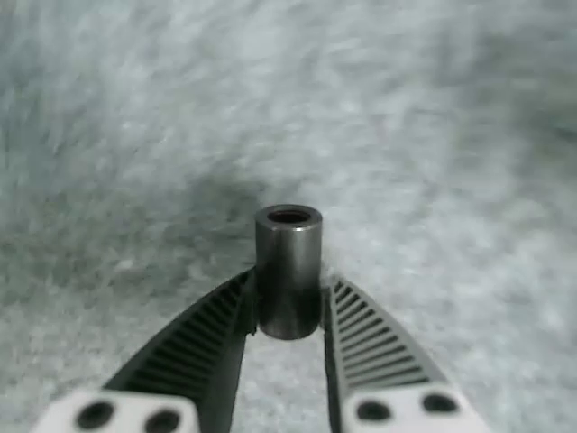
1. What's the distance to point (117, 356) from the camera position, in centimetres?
Somewhere near 15 cm.
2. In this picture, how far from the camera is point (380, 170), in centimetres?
The camera is 13 cm from point (380, 170).
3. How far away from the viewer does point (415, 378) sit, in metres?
Roughly 0.08 m from the viewpoint.
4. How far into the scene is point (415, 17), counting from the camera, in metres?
0.12 m from the camera.
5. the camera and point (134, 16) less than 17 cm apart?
Yes
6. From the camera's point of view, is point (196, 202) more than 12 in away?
No
